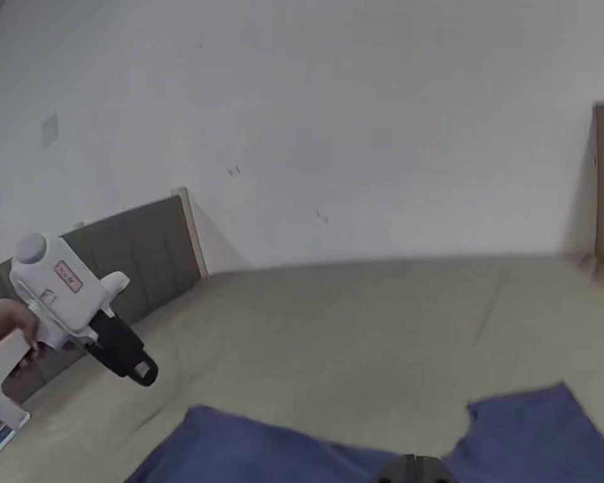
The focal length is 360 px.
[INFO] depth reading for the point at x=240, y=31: 1242 mm.
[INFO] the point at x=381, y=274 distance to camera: 1029 mm.
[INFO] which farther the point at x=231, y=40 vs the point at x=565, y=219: The point at x=231, y=40.
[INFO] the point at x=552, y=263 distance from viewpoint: 848 mm.
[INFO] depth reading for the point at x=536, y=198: 941 mm.
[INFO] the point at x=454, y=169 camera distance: 1039 mm.
